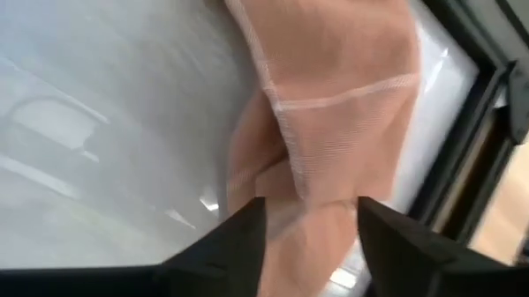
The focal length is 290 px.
Operator: Compute the lateral displacement of the pink towel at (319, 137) from the center of the fingertips. Answer in cm. Leave out the unit. Use signs: + is right.
Robot: +0.6
Operator: Vertical misalignment, gripper frame, to the pink towel: how much and which way, in cm? Leave out the unit. Count down as positive.
Robot: -1.3
Operator: How much more forward travel do the fingers need to be level with the pink towel, in cm? Leave out the unit.
Robot: 5.4
